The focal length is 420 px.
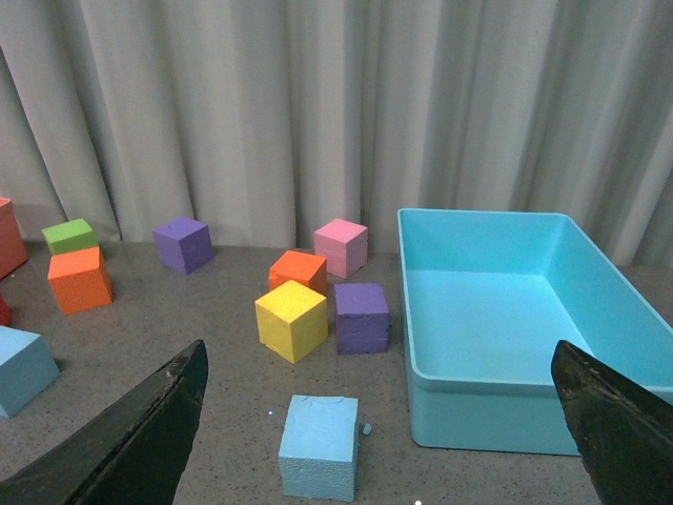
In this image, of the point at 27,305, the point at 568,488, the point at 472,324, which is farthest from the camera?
the point at 27,305

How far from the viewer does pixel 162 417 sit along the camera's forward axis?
0.254ft

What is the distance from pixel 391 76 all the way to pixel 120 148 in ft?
1.361

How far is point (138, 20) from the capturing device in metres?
0.541

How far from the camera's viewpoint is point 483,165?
0.668 metres

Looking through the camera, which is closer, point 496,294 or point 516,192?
point 496,294

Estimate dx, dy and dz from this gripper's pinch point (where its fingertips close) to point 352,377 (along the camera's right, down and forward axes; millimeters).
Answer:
(10, 109, 362)

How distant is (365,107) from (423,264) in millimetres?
256

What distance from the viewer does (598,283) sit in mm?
491

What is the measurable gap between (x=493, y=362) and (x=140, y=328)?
1.443ft

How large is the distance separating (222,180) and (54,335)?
32.2 centimetres

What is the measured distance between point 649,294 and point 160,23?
0.796 m

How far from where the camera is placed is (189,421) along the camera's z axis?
0.089 metres

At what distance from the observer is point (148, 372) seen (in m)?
0.471

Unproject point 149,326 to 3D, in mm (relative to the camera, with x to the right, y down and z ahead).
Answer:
(-243, 89, 541)

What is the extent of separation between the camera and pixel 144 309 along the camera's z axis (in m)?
0.572

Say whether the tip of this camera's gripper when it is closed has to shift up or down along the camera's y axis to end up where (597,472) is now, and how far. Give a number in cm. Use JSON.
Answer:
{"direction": "down", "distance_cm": 2.1}

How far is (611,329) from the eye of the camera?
459mm

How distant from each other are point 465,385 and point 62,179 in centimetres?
66.8

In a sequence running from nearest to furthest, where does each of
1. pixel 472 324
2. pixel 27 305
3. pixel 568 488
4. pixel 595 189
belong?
pixel 568 488, pixel 472 324, pixel 27 305, pixel 595 189

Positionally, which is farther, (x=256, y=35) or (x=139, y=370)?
(x=256, y=35)

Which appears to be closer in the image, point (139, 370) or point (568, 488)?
point (568, 488)

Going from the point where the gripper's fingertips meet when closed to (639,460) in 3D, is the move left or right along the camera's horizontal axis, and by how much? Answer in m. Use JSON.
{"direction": "right", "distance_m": 0.046}

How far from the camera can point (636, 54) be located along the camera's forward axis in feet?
1.814

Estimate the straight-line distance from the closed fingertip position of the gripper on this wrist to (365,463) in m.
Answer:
0.319

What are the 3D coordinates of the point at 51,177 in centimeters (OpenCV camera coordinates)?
(-46.9, -13.2, 68.0)

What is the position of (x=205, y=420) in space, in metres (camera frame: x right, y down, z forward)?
(-0.131, 0.162, 0.415)
